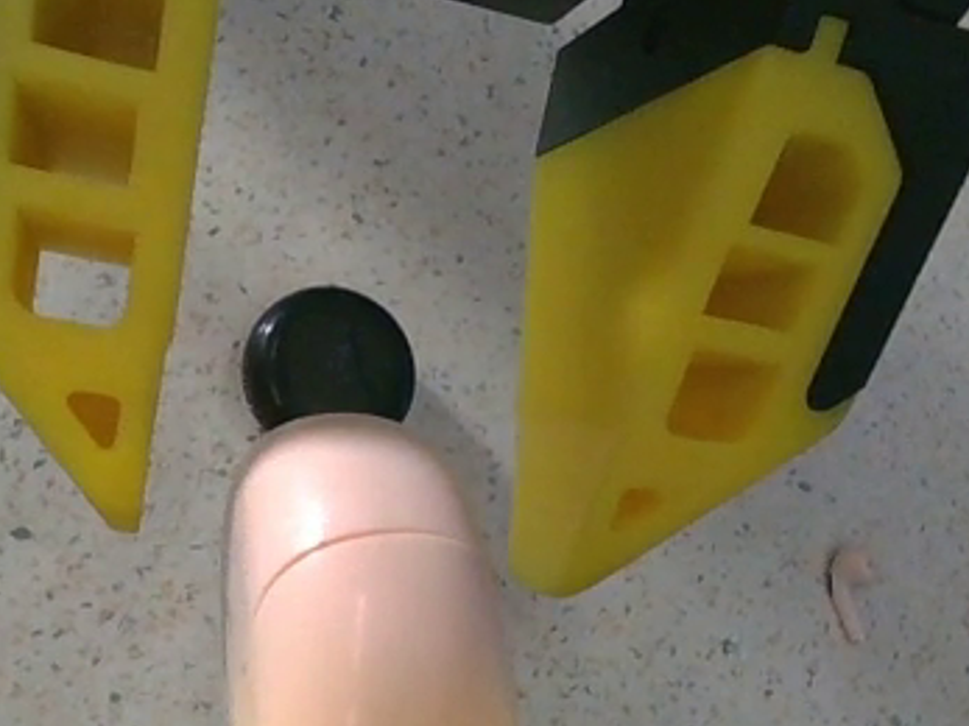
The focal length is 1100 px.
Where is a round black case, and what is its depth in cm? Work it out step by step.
Position in the image: (328, 356)
Edge pixels: (240, 363), (410, 349)
Size in pixels = sqrt((410 - 240)^2 + (363 - 349)^2) = 171 px
Actual size ≈ 4.8 cm
Depth = focal length * actual size / size in pixels = 1100 * 4.8 / 171 = 30.9 cm
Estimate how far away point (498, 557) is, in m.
0.33
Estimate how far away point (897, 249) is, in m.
0.11
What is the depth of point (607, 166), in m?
0.13
